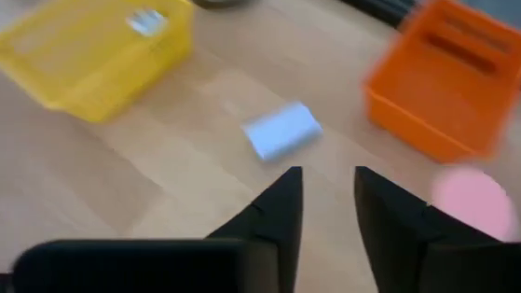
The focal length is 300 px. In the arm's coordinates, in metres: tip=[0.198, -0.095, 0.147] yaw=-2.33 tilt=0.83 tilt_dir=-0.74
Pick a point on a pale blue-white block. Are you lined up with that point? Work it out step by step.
Pale blue-white block: at (283, 131)
Where the gripper would land, going straight down: (316, 236)
Offset right in the picture ≈ -0.029 m
Offset up in the picture ≈ 0.092 m
Picture right, in the arm's axes = (cos(yaw), sin(yaw)) = (cos(-2.33), sin(-2.33)) = (-0.688, -0.725)
Picture up, in the arm's axes = (-sin(yaw), cos(yaw)) = (0.725, -0.688)
Move = offset right × picture right + offset up × picture up = -0.029 × (-0.688, -0.725) + 0.092 × (0.725, -0.688) = (0.087, -0.042) m
Target = tip + move = (0.198, -0.095) + (0.087, -0.042) = (0.285, -0.137) m
Length of the move = √(0.087² + (-0.042)²) = 0.097 m
Lined up (within 0.02 m)? 0.097 ≥ 0.02, so no
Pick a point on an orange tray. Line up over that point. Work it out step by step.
Orange tray: at (453, 90)
Where the gripper would land, going straight down: (316, 236)
Offset right in the picture ≈ 0.150 m
Offset up in the picture ≈ 0.149 m
Picture right, in the arm's axes = (cos(yaw), sin(yaw)) = (cos(-2.33), sin(-2.33)) = (-0.688, -0.725)
Picture up, in the arm's axes = (-sin(yaw), cos(yaw)) = (0.725, -0.688)
Move = offset right × picture right + offset up × picture up = 0.150 × (-0.688, -0.725) + 0.149 × (0.725, -0.688) = (0.005, -0.211) m
Target = tip + move = (0.198, -0.095) + (0.005, -0.211) = (0.203, -0.306) m
Length of the move = √(0.005² + (-0.211)²) = 0.211 m
Lined up before moving (within 0.02 m)? 0.211 ≥ 0.02, so no
